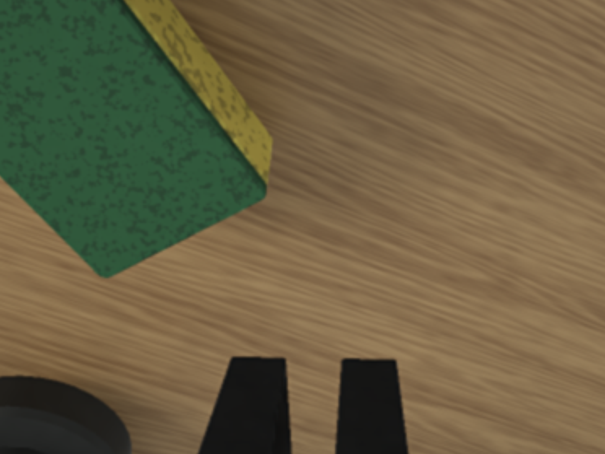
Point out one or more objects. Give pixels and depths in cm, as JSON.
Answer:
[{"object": "sponge", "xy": [80, 87], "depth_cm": 25.1}]

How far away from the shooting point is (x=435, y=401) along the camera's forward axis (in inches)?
15.20

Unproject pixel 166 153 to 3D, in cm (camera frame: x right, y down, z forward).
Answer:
(-4.3, -2.4, 26.4)

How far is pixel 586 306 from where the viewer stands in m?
0.35

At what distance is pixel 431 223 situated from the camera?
0.33 meters

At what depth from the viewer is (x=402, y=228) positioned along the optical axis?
32.6cm

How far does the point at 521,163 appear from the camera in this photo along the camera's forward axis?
306 millimetres

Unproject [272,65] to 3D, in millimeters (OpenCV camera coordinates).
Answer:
(-11, -57, 285)

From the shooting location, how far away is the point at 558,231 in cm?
32.5

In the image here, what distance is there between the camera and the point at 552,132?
0.30 m

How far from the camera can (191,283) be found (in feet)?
1.14
